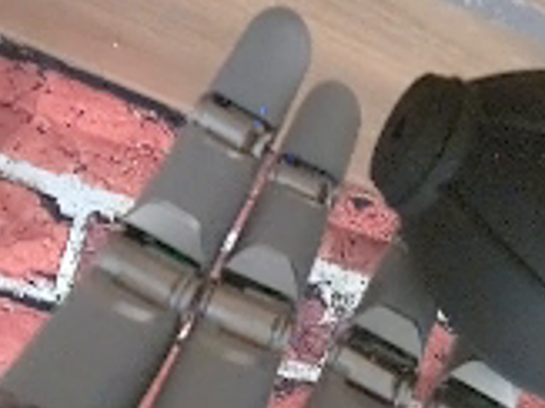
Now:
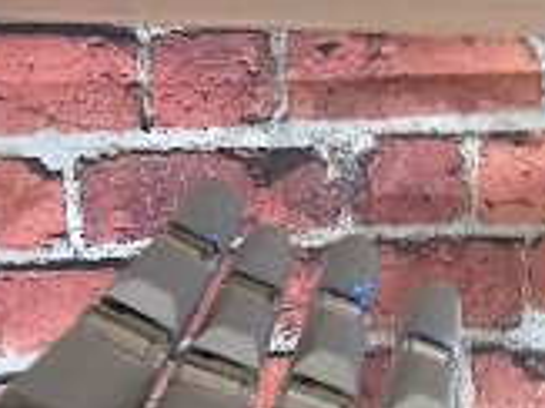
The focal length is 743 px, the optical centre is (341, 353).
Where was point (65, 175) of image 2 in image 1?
[74, 223]
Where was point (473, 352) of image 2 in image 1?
out of view
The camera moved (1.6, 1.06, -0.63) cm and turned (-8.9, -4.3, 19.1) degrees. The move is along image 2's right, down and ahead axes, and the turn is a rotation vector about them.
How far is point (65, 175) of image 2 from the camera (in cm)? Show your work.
In image 1: (74, 223)
Lens distortion: small, but non-square pixels can throw off triangulation
Estimated depth ≈ 50.0 cm
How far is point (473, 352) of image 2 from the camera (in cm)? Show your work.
In image 1: out of view, so can't triangulate
Estimated depth ≈ 51.1 cm
